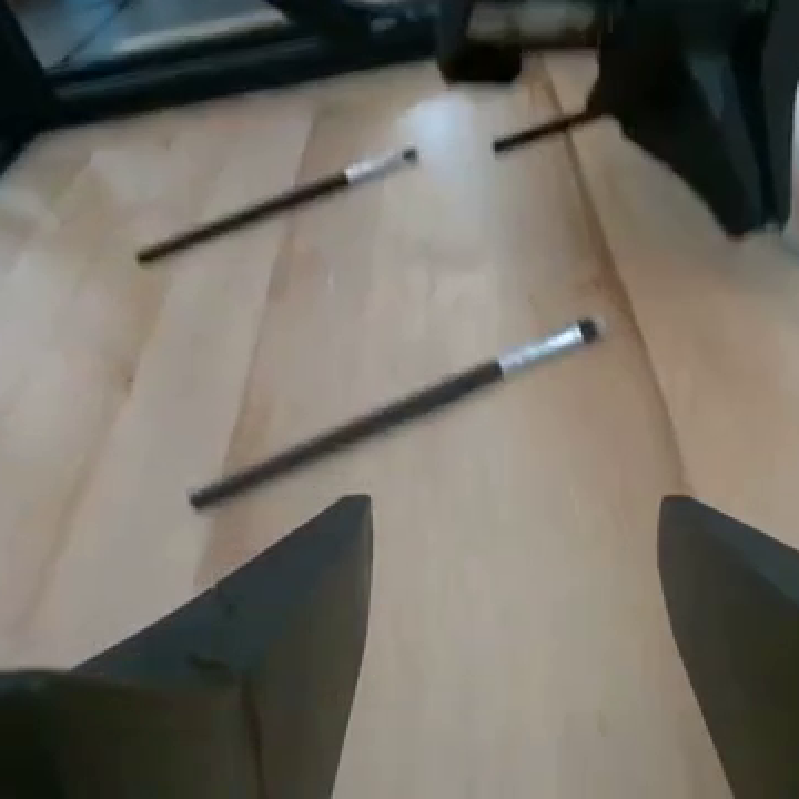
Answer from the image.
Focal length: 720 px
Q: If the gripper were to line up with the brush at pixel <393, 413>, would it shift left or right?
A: Left.
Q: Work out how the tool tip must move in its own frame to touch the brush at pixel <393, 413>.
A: Left: 30 millimetres; down: 29 millimetres; forward: 119 millimetres.
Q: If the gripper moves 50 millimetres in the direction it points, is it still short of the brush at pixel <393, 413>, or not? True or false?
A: True.
